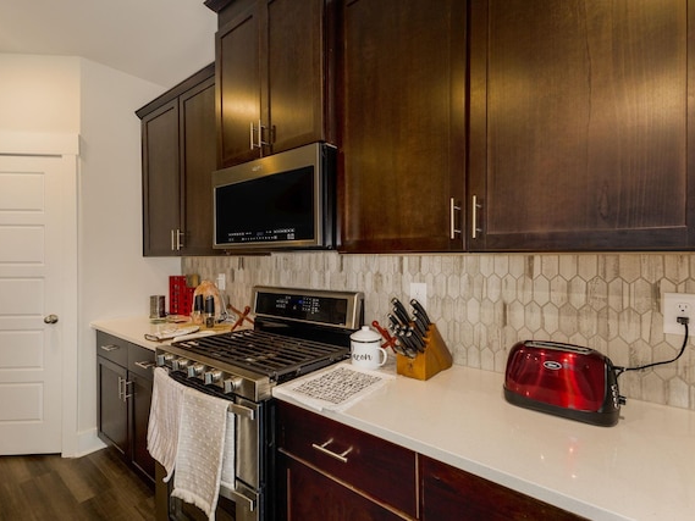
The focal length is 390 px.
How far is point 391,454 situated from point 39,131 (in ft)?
9.47

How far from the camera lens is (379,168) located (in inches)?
53.2

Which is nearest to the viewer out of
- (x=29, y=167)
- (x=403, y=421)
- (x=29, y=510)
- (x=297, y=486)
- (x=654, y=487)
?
(x=654, y=487)

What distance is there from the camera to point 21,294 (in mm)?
2461

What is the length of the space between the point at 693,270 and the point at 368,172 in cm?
100

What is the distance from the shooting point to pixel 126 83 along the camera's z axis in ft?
8.97

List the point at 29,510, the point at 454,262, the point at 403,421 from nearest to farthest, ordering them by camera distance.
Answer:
the point at 403,421, the point at 454,262, the point at 29,510

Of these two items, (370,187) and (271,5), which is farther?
(271,5)

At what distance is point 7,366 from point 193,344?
5.42 feet

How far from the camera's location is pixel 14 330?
2.47 meters

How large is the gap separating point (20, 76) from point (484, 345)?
3.19 m

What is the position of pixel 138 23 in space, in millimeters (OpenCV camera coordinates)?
(-1154, -1308, 2122)

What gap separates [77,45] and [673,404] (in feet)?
11.1

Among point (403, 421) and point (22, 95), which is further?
point (22, 95)

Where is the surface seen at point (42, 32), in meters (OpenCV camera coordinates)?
(-1.76, -1.32, 2.21)

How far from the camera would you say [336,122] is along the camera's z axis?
58.1 inches

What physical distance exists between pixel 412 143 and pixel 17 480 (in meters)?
2.89

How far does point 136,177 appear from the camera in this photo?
2.80m

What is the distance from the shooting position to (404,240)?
129 cm

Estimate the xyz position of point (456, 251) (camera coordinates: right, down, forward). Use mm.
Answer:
(330, -26, 1176)

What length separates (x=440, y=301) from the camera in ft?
5.20

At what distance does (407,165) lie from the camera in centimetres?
127

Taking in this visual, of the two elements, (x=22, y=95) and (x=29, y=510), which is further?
(x=22, y=95)
